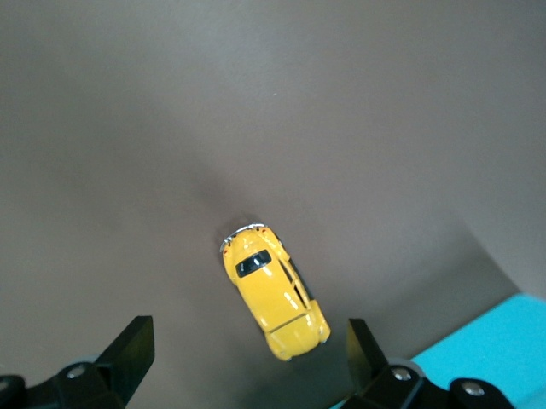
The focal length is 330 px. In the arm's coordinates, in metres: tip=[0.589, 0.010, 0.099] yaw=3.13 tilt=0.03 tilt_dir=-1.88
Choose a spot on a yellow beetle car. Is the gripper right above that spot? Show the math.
Yellow beetle car: at (258, 264)
Spot straight below the gripper: (258, 281)
Offset right in the picture ≈ 0.001 m
Offset up in the picture ≈ 0.012 m
Picture right, in the arm's axes = (cos(yaw), sin(yaw)) = (cos(3.13), sin(3.13)) = (-1.000, 0.012)
Picture up, in the arm's axes = (-sin(yaw), cos(yaw)) = (-0.012, -1.000)
Move = offset right · picture right + offset up · picture up = 0.001 · (-1.000, 0.012) + 0.012 · (-0.012, -1.000) = (-0.001, -0.012) m
Goal = tip + move = (0.589, 0.010) + (-0.001, -0.012) = (0.588, -0.002) m
Distance to move = √((-0.001)² + (-0.012)²) = 0.012 m
Lined up (within 0.02 m)? 0.012 < 0.02, so yes
